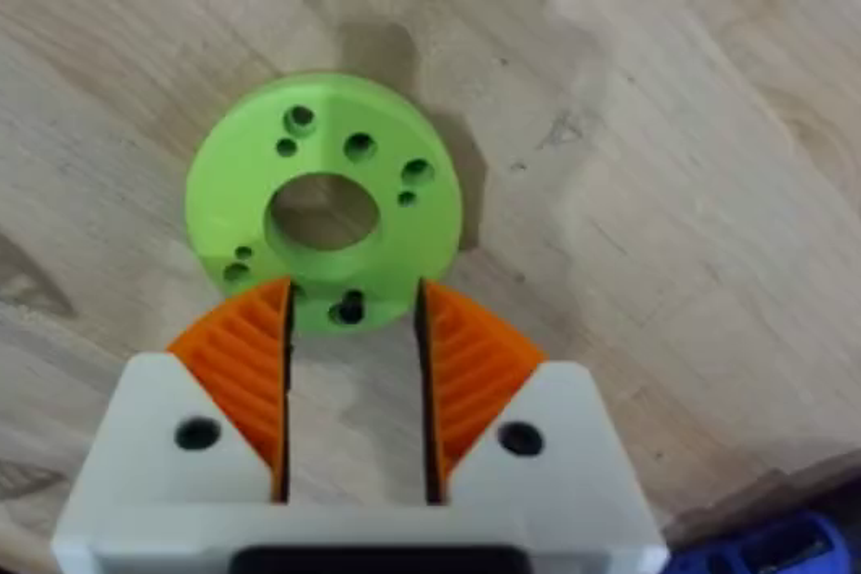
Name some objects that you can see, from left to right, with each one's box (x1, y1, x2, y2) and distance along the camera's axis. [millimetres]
black screw: [175, 417, 221, 451], 120 mm
green plastic ring: [186, 73, 462, 332], 172 mm
black screw: [331, 290, 365, 324], 212 mm

